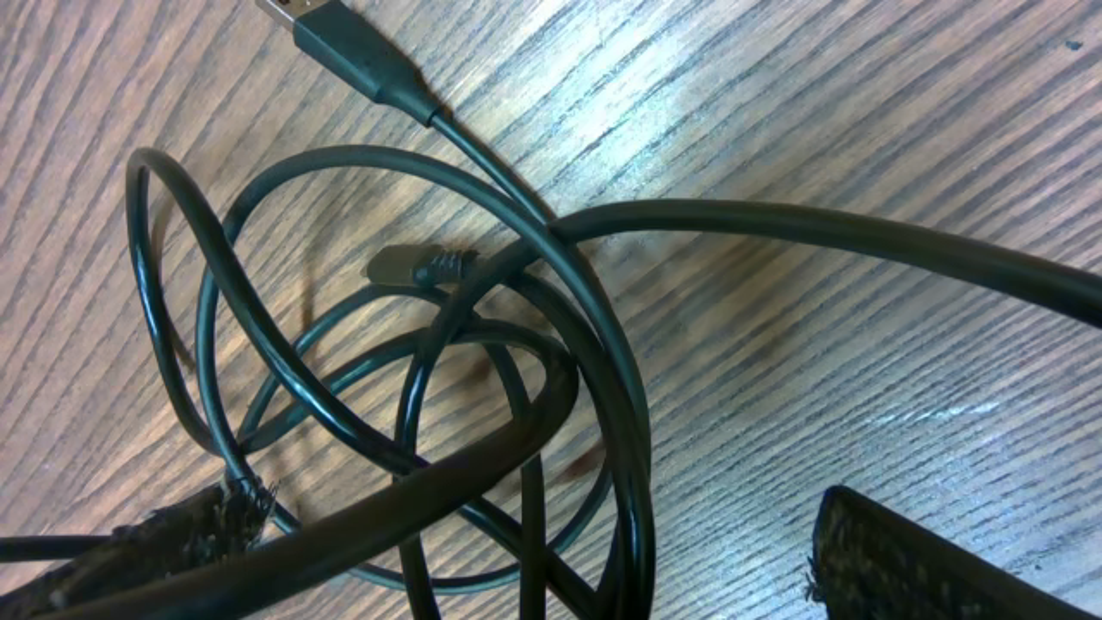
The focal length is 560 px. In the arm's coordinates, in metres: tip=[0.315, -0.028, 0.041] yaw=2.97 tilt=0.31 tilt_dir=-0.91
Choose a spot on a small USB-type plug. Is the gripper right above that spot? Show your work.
Small USB-type plug: at (341, 42)
Spot straight below the gripper: (593, 401)
Error right in the image ~ -0.063 m
Error up in the image ~ 0.088 m
Image right, in the arm's axes = (cos(yaw), sin(yaw)) = (cos(2.97), sin(2.97)) = (-0.985, 0.171)
Image up, in the arm's axes = (-sin(yaw), cos(yaw)) = (-0.171, -0.985)
Move = error right * image right + error up * image up = -0.063 * (-0.985, 0.171) + 0.088 * (-0.171, -0.985) = (0.047, -0.097) m
New position = tip + move = (0.315, -0.028) + (0.047, -0.097) = (0.362, -0.125) m
Length of the move = sqrt(0.047**2 + (-0.097)**2) = 0.108 m
Lined up (within 0.02 m)? 0.108 >= 0.02, so no
